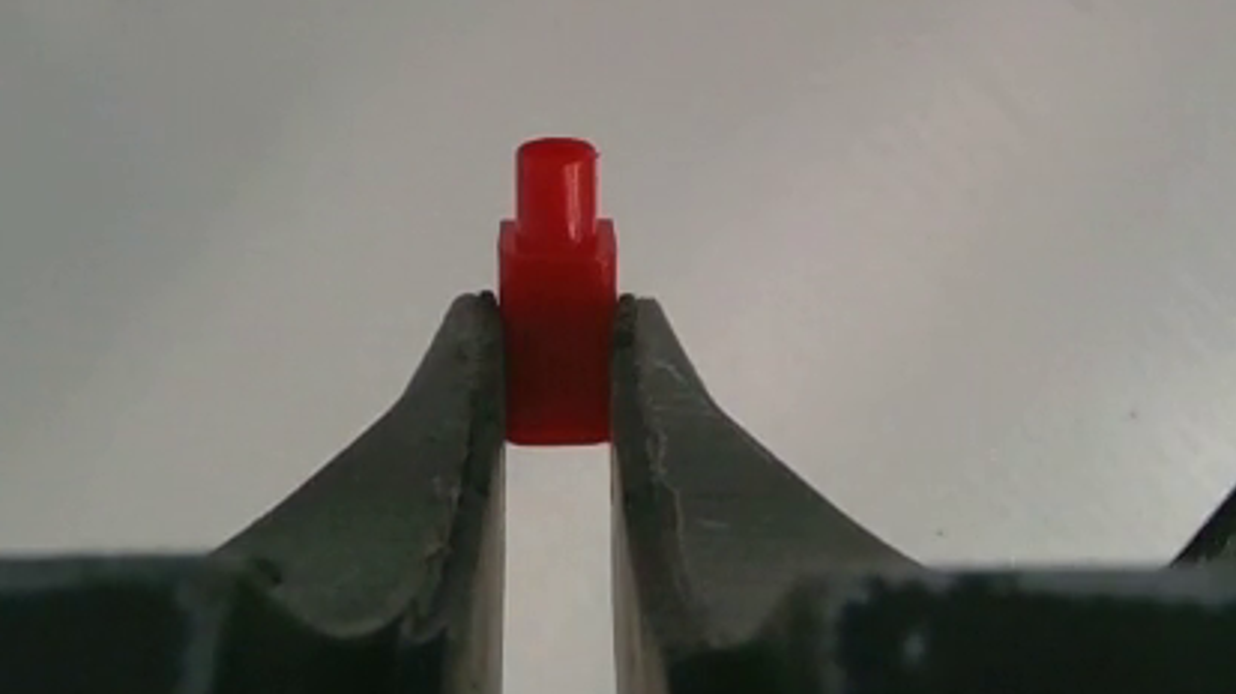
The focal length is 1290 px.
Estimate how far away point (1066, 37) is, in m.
0.25
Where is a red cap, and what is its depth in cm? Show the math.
Position in the image: (555, 294)
Edge pixels: (558, 139), (558, 444)
Span in pixels = 444 − 139 = 305 px
Actual span ≈ 3.3 cm
Depth = focal length × actual span / span in pixels = 1290 × 3.3 / 305 = 14.0 cm
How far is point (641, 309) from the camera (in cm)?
13.6
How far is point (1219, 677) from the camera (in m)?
0.03
